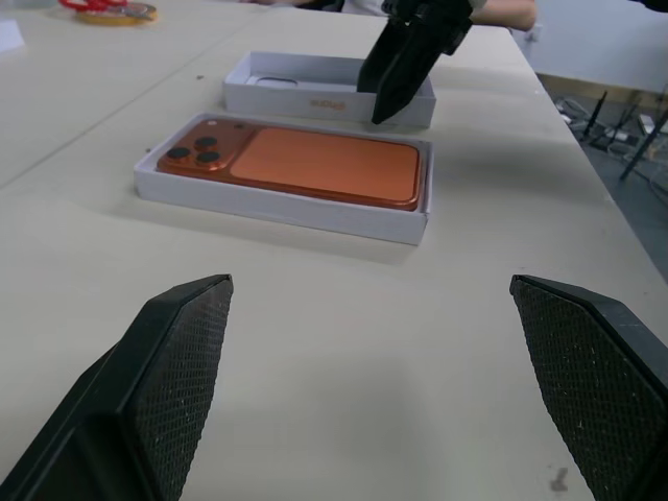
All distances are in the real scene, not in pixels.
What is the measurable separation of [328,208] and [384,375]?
0.100 meters

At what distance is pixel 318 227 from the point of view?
0.762ft

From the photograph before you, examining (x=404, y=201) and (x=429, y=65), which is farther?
(x=429, y=65)

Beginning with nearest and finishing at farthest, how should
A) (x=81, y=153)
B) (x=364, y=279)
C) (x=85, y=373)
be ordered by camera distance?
(x=85, y=373) → (x=364, y=279) → (x=81, y=153)

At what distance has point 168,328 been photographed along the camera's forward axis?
6.9cm

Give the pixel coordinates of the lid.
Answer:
[314, 86]

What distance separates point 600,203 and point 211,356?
0.285 metres

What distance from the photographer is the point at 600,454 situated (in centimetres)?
6.8

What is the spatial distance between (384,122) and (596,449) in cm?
31.5

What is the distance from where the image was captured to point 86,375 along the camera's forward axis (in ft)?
0.204

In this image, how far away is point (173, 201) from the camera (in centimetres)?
24.3

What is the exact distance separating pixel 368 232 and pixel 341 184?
3.2 cm

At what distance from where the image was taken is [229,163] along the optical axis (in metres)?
0.243

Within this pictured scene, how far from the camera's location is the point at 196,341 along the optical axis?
0.257 ft

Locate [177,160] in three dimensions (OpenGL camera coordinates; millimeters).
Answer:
(-92, 54, -240)

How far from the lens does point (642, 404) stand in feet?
0.196

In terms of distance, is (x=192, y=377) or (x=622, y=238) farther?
(x=622, y=238)

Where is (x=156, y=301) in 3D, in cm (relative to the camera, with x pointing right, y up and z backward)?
(-3.3, -0.9, -7.6)
